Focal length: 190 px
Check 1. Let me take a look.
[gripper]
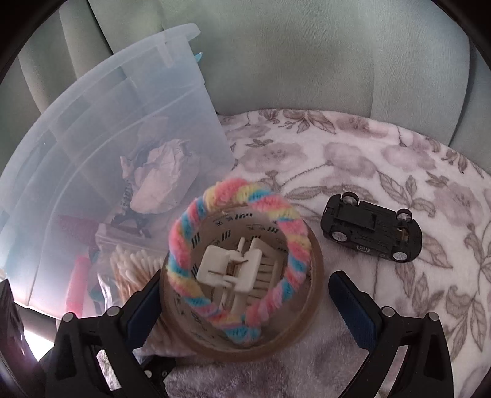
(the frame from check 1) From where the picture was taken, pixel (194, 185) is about 6.9in away.
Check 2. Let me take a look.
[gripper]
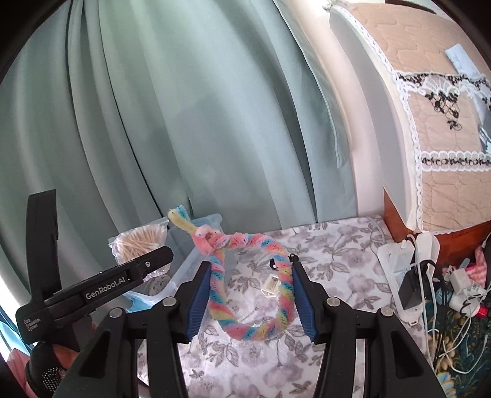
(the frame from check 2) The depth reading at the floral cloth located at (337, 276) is 14.1in.
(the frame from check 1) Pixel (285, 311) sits 2.9in from the camera.
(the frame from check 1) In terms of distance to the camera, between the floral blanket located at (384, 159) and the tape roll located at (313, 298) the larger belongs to the floral blanket.
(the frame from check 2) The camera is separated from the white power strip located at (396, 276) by 10.1in.
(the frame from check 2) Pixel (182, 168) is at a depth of 19.5in.
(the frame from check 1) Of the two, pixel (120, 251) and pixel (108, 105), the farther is pixel (120, 251).
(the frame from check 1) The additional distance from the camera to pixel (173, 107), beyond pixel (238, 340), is 2.0in.
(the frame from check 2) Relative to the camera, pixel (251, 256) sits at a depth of 21.6in.
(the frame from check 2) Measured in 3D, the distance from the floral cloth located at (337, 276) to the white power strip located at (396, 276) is 5.2in.
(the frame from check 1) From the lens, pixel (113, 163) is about 4.0in away.
